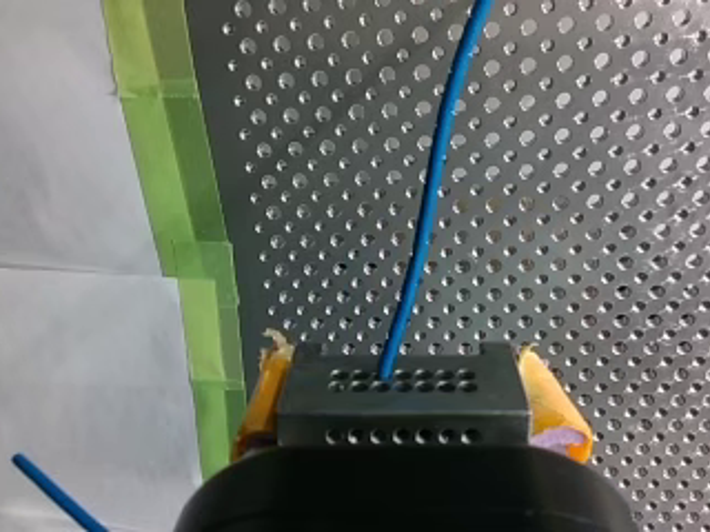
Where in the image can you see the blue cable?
(429, 200)

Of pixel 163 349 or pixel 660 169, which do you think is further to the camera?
pixel 163 349

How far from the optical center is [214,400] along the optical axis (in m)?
0.497

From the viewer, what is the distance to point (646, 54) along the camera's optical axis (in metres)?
0.363

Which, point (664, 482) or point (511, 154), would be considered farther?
point (664, 482)

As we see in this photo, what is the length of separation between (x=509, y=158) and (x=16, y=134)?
31.2 centimetres

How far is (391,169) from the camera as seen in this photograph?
1.345ft

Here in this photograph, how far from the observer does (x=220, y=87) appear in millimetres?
409

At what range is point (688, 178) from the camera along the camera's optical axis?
383mm

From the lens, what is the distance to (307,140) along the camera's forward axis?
41.2cm

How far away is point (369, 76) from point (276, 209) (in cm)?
10.4

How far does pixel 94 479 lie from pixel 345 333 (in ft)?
0.865

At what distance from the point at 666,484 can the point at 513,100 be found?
0.294m

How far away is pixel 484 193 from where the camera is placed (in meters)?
0.406

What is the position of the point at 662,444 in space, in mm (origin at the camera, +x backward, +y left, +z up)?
(-452, -213, -124)

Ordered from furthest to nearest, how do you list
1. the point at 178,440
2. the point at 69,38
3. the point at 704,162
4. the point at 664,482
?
the point at 178,440
the point at 664,482
the point at 69,38
the point at 704,162

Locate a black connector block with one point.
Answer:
(402, 393)

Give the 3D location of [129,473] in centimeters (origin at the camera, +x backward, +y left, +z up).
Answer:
(-54.6, 18.1, -16.7)

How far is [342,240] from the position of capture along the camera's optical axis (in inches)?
17.10
